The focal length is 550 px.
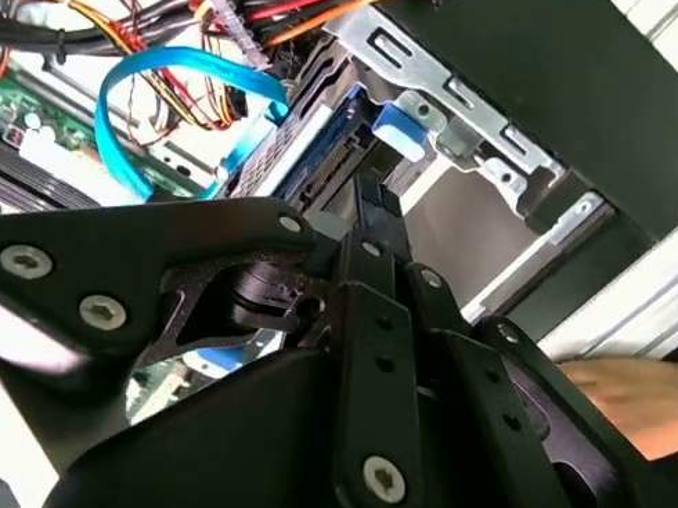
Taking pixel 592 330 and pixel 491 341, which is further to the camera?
pixel 592 330

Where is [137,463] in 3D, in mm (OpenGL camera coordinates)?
(-22, -23, -60)

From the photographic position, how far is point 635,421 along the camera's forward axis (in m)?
0.411

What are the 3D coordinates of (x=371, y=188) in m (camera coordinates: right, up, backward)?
(0.009, 0.018, -0.154)

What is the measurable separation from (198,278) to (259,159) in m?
0.138

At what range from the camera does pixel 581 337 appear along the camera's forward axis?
426 mm

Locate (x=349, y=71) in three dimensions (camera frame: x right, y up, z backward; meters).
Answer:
(0.003, 0.062, -0.186)

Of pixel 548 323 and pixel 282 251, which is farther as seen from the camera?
pixel 548 323

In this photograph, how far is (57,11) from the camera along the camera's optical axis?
0.267 m

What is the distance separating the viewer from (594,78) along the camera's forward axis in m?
0.144

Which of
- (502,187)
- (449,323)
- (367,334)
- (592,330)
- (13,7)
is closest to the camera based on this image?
(367,334)

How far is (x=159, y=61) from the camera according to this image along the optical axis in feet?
0.583

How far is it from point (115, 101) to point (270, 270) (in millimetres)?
243

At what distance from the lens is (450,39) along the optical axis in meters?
0.138

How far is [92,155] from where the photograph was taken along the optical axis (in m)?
0.305

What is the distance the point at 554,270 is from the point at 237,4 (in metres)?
0.124

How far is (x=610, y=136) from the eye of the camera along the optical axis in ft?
0.502

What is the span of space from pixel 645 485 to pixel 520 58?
10.2 cm

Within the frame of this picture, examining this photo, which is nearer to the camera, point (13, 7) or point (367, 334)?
point (367, 334)

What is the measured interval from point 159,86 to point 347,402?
0.203m

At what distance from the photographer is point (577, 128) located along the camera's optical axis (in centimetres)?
15.1

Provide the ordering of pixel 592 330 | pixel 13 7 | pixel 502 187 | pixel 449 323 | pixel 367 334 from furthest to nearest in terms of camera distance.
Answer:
pixel 592 330 → pixel 13 7 → pixel 502 187 → pixel 449 323 → pixel 367 334
